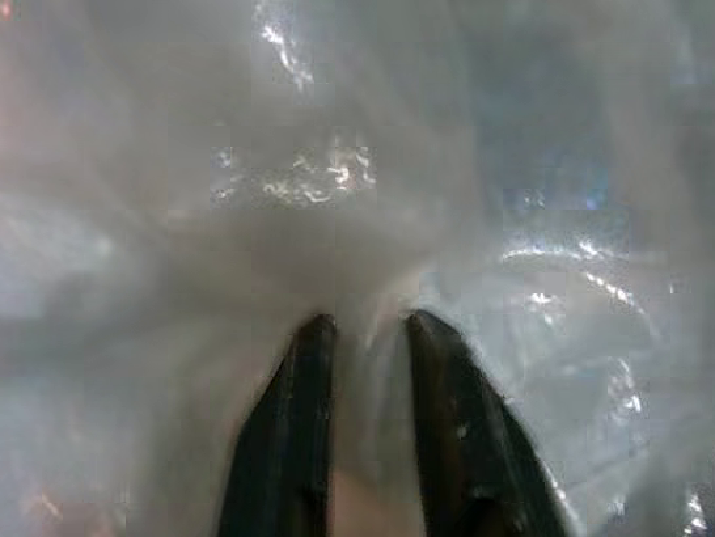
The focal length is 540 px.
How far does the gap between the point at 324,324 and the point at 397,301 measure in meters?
0.019

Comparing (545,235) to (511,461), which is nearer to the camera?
(511,461)

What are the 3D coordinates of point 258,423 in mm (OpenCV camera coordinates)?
(-14, 21, 74)

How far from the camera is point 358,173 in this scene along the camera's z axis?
0.101 m

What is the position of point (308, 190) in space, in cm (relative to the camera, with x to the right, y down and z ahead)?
(-0.9, -1.4, 9.9)

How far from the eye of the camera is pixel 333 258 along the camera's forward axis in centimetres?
10.2

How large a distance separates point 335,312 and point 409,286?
15 millimetres

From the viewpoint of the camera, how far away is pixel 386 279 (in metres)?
0.105

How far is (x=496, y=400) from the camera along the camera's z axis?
0.080 meters

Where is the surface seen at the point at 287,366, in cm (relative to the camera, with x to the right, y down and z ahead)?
(-1.1, 1.5, 8.4)

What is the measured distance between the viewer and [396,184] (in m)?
0.103

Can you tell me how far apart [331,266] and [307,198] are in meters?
0.014

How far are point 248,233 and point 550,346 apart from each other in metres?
0.066

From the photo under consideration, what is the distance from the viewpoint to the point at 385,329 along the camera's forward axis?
4.05 inches

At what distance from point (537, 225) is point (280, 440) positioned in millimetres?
76

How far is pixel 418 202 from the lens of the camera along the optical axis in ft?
0.345

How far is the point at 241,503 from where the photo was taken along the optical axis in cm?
6.8

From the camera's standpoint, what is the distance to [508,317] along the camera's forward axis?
112 mm

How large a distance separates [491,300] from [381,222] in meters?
0.029

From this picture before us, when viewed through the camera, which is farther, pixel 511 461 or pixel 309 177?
pixel 309 177
